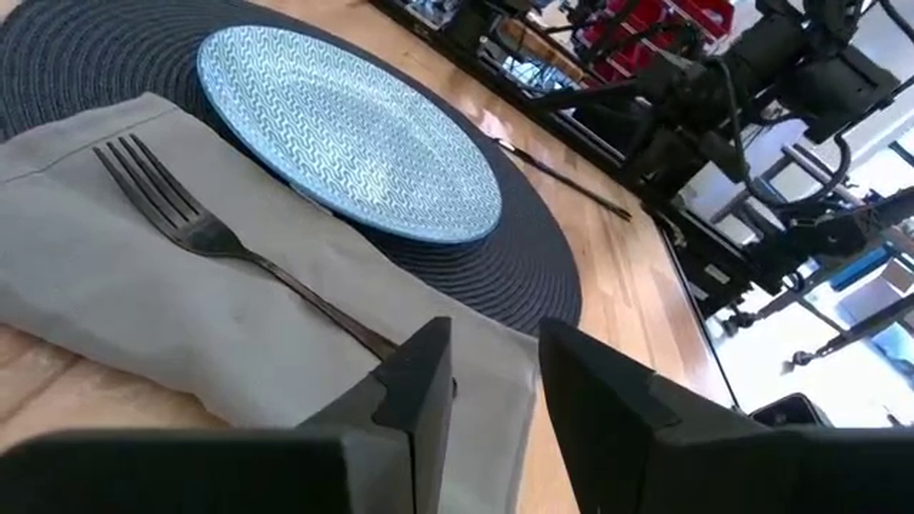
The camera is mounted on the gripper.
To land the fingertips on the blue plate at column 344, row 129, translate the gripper 8.9 cm to the left, 3.3 cm up and 22.5 cm forward.
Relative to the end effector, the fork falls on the left.
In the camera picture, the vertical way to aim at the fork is up.
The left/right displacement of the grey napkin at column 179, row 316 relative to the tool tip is 11.1 cm to the left.
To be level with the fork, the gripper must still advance 9.1 cm.
